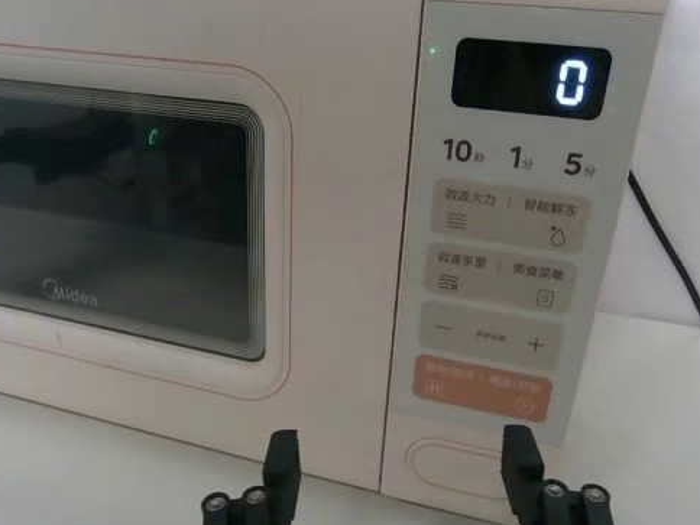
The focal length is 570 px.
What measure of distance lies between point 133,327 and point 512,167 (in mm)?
210

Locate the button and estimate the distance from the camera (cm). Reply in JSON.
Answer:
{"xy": [454, 464], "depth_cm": 26.5}

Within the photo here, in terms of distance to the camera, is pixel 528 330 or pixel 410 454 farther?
pixel 410 454

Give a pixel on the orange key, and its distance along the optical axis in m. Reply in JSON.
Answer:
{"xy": [485, 385], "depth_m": 0.245}

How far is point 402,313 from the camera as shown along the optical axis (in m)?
0.24

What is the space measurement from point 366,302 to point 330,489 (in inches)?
4.76

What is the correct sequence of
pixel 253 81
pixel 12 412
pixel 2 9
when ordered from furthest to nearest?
pixel 12 412, pixel 2 9, pixel 253 81

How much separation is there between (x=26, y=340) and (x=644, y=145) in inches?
18.29

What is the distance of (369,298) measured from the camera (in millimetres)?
248

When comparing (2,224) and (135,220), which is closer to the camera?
(135,220)

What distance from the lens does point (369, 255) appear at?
0.24m

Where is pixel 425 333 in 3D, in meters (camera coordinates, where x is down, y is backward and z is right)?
(0.031, -0.245, 0.033)

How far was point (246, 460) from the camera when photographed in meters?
0.33

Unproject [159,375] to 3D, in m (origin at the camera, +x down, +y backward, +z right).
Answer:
(0.059, -0.301, -0.099)

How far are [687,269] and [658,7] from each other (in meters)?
0.38

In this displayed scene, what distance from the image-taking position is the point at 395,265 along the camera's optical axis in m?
0.24

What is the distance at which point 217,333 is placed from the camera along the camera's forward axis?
0.942 feet

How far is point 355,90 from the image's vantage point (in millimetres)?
218

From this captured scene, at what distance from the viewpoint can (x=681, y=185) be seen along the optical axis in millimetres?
459
